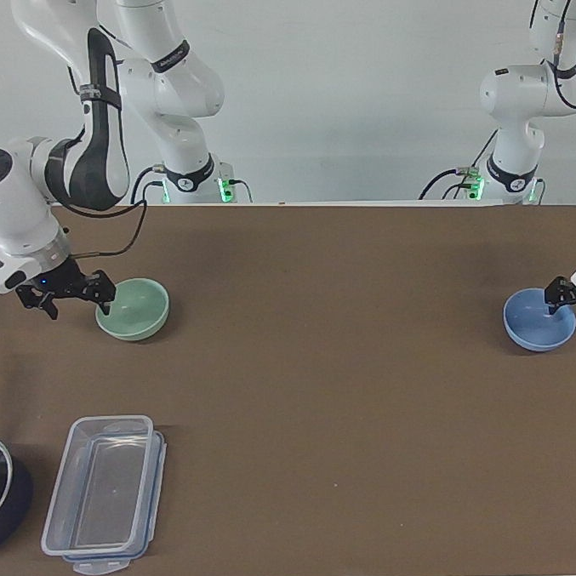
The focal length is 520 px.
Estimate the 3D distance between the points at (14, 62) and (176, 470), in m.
1.41
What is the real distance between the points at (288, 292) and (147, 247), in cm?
34.4
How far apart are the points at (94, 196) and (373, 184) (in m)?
1.38
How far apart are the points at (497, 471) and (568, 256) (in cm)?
53.9
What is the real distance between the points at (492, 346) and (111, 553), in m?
0.74
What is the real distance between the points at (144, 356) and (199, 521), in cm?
33.6
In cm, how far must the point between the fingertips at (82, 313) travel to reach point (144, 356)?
13.6
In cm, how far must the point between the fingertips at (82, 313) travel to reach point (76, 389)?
13.9
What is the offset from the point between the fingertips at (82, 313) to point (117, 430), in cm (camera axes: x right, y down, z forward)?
9.2, 20.4, -5.7
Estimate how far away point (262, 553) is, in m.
0.81
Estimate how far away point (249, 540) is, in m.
0.81
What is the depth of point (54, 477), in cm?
87.2
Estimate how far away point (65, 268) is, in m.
0.83
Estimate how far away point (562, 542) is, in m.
0.82
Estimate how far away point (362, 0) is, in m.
1.47
